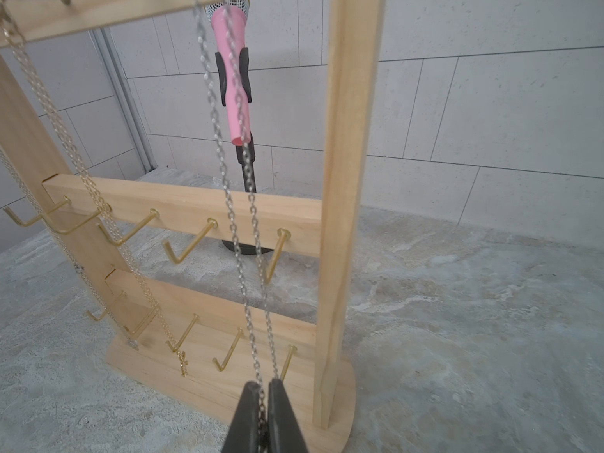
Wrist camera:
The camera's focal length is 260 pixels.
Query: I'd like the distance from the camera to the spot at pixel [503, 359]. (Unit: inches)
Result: 10.4 inches
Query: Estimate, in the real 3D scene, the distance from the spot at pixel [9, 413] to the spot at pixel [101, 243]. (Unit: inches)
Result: 7.7 inches
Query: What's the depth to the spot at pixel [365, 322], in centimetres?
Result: 29.3 centimetres
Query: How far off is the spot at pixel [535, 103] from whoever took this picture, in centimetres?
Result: 34.8 centimetres
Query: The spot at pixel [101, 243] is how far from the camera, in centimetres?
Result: 20.5 centimetres
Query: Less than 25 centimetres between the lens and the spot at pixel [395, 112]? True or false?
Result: false
